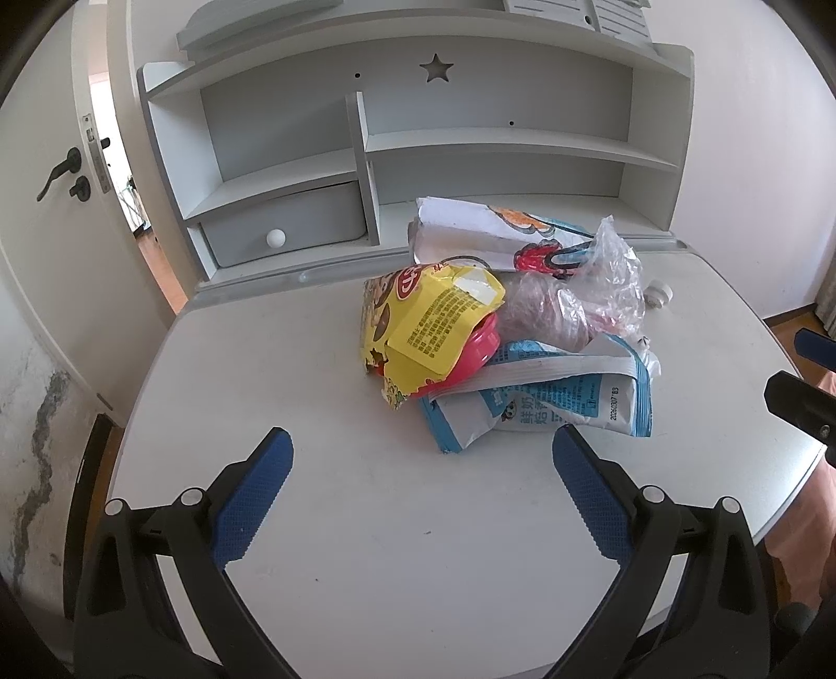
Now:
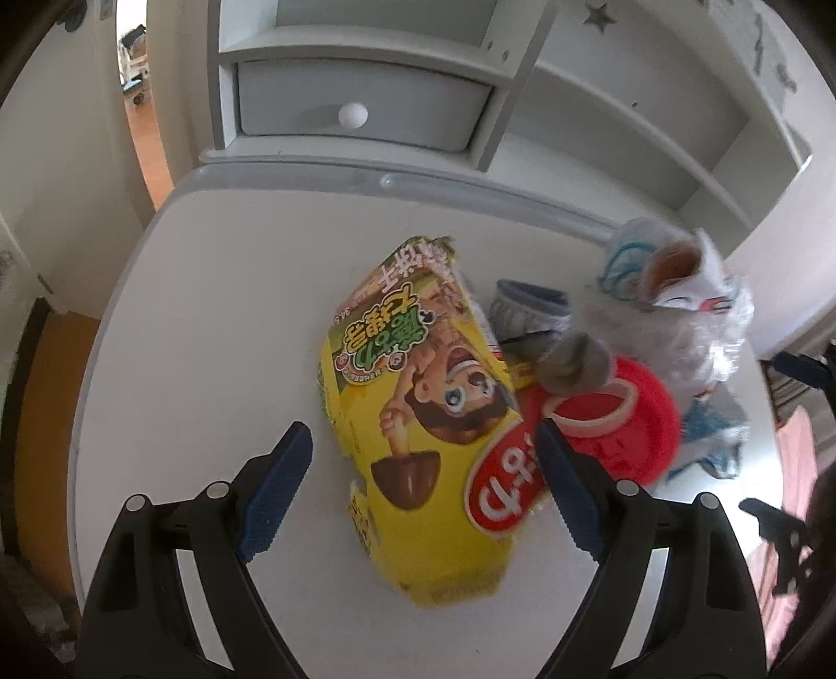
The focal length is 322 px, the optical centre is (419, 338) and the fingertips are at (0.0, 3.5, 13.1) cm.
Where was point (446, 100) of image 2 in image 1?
[329, 204]
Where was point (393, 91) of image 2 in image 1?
[293, 213]
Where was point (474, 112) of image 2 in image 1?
[354, 204]
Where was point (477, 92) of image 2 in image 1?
[347, 189]
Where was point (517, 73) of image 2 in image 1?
[357, 166]
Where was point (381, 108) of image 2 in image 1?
[292, 227]
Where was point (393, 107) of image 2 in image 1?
[299, 223]
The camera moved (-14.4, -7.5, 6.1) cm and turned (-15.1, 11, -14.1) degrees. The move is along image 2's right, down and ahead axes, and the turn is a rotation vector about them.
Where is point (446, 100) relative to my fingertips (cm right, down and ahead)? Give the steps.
In image 1: (329, 204)
Lens distortion: too large to triangulate
Depth ~ 22.6 cm
Right of the camera ~ 2.4 cm
Down from the camera ~ -21.0 cm
From the fingertips = (right, down, depth) - fingertips = (2.4, -21.0, 22.6) - (0.0, 3.5, 13.1) = (2.4, -24.5, 9.5) cm
Would the fingertips close on that exact spot? no
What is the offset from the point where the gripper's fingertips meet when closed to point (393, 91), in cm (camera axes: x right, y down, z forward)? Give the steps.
In image 1: (293, 213)
Lens distortion: too large to triangulate
Depth ~ 21.6 cm
Right of the camera ~ -2.3 cm
Down from the camera ~ -21.3 cm
From the fingertips = (right, down, depth) - fingertips = (-2.3, -21.3, 21.6) - (0.0, 3.5, 13.1) = (-2.3, -24.8, 8.5) cm
Would the fingertips close on that exact spot? no
